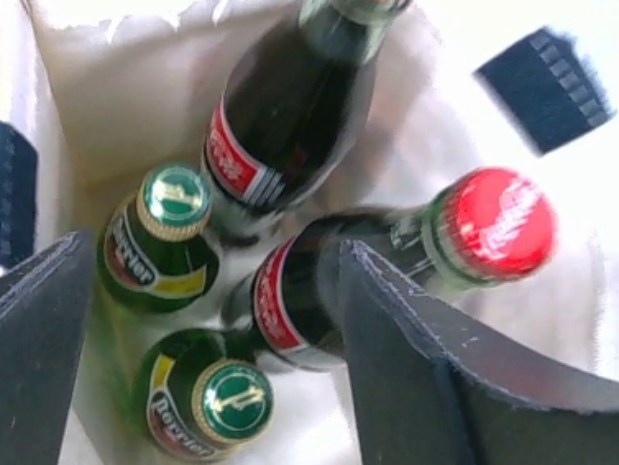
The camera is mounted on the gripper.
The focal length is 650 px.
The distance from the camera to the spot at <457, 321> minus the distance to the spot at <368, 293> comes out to -2.0cm.
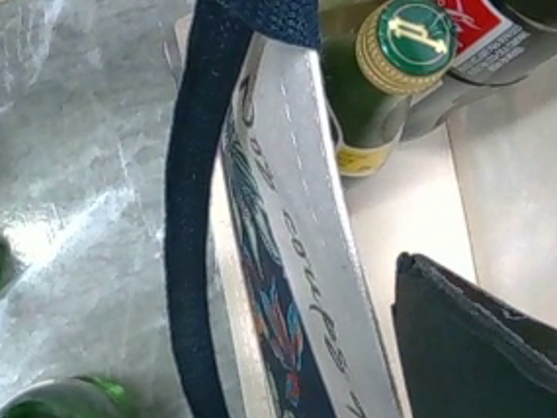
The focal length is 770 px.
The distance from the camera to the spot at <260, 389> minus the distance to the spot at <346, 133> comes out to 11.0cm.
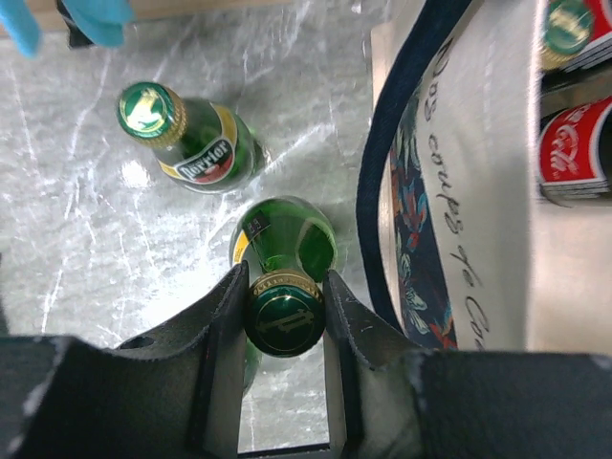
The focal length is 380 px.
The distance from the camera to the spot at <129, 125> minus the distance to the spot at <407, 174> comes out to -6.6cm.
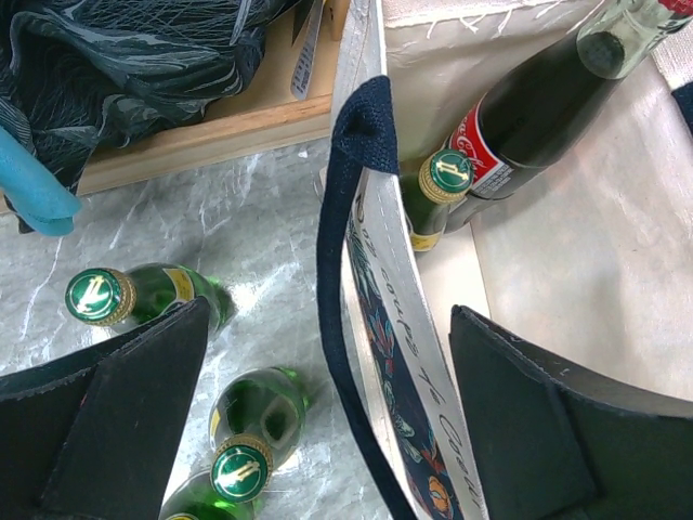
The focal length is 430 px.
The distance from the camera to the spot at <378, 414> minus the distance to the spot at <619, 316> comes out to 11.2cm.
